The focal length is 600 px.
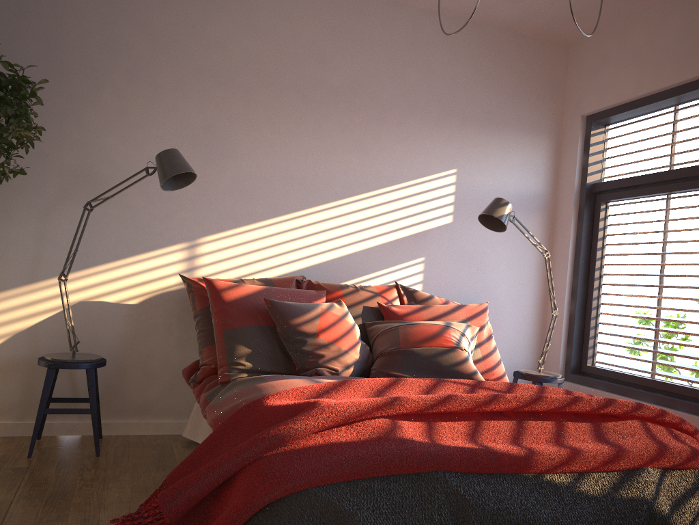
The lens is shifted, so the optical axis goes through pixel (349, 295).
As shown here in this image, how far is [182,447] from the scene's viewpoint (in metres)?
3.43

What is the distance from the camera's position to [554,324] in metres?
4.16

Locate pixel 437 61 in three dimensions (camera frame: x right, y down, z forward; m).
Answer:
(0.61, -1.62, 4.19)

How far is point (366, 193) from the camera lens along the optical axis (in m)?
4.05

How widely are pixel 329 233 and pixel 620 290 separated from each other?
6.69 feet

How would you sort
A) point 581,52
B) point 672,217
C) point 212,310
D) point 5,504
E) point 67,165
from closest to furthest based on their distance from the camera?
point 5,504 < point 212,310 < point 67,165 < point 672,217 < point 581,52

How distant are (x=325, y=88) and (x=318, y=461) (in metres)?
2.84

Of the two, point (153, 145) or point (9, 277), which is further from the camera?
point (153, 145)

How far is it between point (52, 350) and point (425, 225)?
249 cm

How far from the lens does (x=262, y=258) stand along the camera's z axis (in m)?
3.84

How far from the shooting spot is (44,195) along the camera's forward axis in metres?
3.40

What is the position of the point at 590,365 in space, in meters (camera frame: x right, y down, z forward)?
(1.74, 0.50, 4.36)

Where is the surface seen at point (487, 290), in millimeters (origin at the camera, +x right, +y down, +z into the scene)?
(1009, -36, 4413)

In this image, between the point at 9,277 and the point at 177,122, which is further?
the point at 177,122

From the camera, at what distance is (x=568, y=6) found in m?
3.95

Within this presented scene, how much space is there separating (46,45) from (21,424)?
83.6 inches

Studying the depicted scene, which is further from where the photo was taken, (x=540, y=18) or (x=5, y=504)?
(x=540, y=18)

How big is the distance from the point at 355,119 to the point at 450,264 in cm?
120

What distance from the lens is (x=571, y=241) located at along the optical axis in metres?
4.42

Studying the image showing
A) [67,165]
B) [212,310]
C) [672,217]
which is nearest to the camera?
[212,310]

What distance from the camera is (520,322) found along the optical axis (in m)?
4.53

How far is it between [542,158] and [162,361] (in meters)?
3.07

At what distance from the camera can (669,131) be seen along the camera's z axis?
3.86m
